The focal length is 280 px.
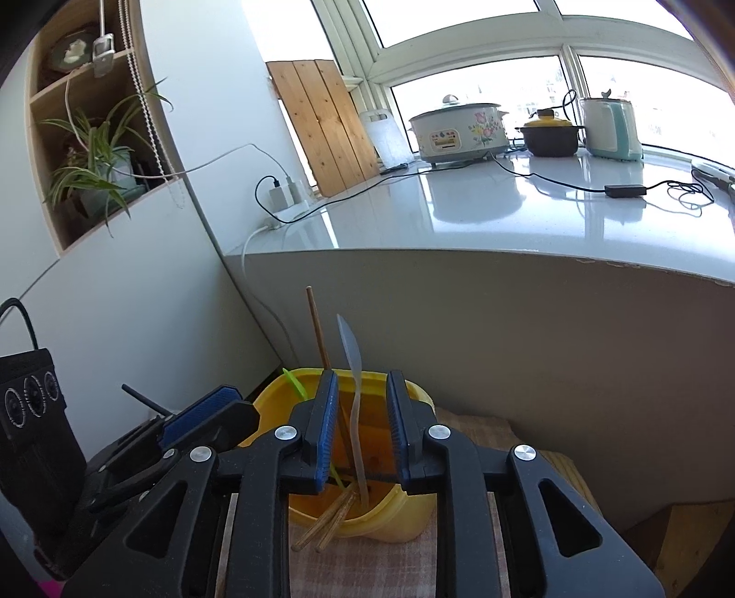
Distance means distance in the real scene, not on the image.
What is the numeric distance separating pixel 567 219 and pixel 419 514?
0.29 metres

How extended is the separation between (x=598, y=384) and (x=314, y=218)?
0.53m

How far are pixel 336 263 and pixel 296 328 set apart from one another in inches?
8.34

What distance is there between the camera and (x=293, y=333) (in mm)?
523

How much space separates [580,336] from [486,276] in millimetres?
102

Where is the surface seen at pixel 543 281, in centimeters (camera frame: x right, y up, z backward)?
(14.3, 1.9, -18.9)

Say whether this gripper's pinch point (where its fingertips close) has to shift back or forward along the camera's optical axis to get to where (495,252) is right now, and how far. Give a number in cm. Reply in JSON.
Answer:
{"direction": "forward", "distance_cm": 7.7}

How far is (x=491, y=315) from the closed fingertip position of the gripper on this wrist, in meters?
0.16

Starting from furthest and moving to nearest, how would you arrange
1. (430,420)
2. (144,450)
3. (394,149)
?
(394,149), (144,450), (430,420)

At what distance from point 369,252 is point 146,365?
50.8 centimetres

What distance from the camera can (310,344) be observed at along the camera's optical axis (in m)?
0.51

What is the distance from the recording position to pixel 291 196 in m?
0.60

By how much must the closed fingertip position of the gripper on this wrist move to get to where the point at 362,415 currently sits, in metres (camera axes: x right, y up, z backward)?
(-0.001, -0.059, -0.106)

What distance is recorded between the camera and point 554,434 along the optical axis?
258mm

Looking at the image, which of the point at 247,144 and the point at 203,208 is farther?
the point at 247,144

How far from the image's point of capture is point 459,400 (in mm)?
337

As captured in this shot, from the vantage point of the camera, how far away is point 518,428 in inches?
11.53

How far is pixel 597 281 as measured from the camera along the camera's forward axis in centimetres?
15.6

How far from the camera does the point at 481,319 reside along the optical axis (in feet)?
0.82

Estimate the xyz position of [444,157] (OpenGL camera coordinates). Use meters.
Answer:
(0.204, 0.367, -0.609)

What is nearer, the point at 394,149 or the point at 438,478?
the point at 438,478

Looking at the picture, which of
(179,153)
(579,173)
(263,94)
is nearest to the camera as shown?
(579,173)

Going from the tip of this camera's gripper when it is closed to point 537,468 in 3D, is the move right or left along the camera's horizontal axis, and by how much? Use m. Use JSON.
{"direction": "right", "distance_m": 0.047}

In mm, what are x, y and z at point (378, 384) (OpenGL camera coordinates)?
(12, -58, -206)

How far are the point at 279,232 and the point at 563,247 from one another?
48.4cm

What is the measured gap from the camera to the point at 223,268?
22.29 inches

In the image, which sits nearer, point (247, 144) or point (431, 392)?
point (431, 392)
